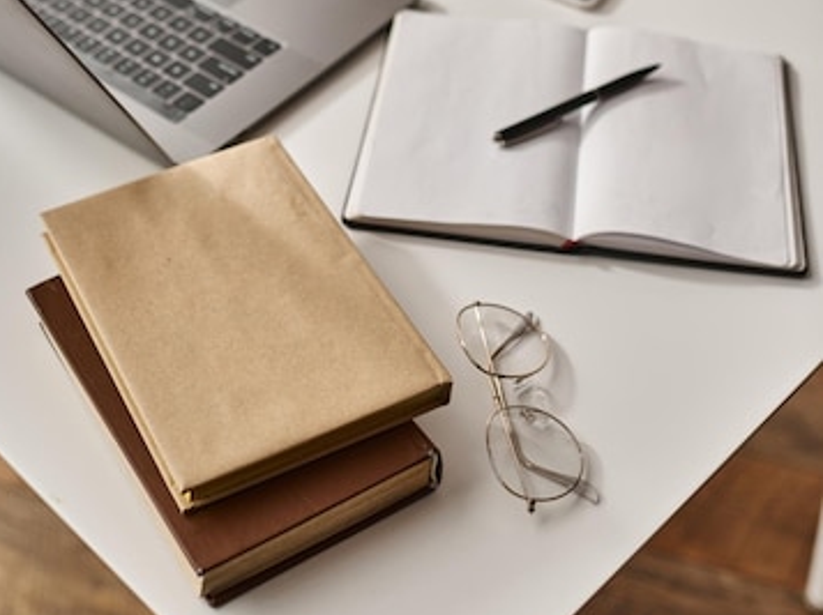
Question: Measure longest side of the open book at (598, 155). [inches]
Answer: Around 10.7 inches, longest side.

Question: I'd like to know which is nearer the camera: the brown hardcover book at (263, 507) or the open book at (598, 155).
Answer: The brown hardcover book, it seems.

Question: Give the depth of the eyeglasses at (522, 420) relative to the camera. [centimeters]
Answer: Around 125.4 centimeters.

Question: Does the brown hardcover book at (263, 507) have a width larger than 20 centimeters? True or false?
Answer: False

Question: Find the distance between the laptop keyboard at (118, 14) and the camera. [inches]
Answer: I'd estimate 59.5 inches.

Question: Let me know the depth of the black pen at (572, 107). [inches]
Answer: I'd say 55.3 inches.

